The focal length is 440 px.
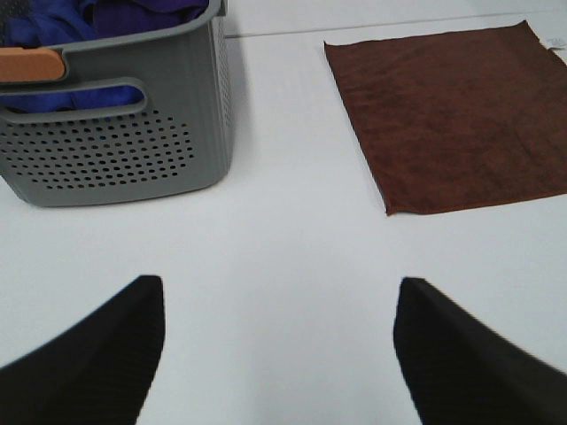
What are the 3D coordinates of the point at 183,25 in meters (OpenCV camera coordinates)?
(-0.074, -0.127, 0.333)

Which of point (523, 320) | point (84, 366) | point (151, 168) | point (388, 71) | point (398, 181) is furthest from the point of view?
point (388, 71)

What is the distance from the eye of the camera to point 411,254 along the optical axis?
1.388 feet

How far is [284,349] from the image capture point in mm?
363

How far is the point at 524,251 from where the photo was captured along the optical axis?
1.392ft

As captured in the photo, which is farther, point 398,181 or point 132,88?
point 398,181

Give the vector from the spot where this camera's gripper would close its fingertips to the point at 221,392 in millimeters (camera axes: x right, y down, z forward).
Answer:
(-47, 123, 221)

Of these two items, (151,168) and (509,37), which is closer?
(151,168)

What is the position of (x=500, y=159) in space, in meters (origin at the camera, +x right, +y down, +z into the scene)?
(0.250, -0.038, 0.505)

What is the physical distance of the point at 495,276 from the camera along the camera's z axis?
405 millimetres

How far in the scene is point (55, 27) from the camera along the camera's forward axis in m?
0.460

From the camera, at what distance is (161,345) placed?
119 millimetres

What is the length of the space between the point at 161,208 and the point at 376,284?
0.768ft

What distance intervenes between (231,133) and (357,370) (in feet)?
1.034

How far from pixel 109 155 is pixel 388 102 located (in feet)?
1.172

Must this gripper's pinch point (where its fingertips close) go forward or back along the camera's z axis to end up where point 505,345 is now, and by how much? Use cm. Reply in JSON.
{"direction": "back", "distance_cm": 3.6}

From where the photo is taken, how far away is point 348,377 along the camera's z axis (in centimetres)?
34.7

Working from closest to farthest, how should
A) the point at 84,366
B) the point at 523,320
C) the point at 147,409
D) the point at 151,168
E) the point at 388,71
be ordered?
the point at 84,366 → the point at 147,409 → the point at 523,320 → the point at 151,168 → the point at 388,71

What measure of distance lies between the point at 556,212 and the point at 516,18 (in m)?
0.421

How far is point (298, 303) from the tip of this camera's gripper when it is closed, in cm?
27.8

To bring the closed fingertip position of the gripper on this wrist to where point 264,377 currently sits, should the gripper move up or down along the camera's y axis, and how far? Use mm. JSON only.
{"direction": "down", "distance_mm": 114}

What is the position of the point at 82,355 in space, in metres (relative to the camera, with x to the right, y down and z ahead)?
(-0.035, 0.029, 0.078)

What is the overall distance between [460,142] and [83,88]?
1.348 feet

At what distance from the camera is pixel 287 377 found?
348mm

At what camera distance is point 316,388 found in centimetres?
34.2

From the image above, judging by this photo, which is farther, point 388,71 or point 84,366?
point 388,71

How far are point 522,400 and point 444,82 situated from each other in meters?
0.602
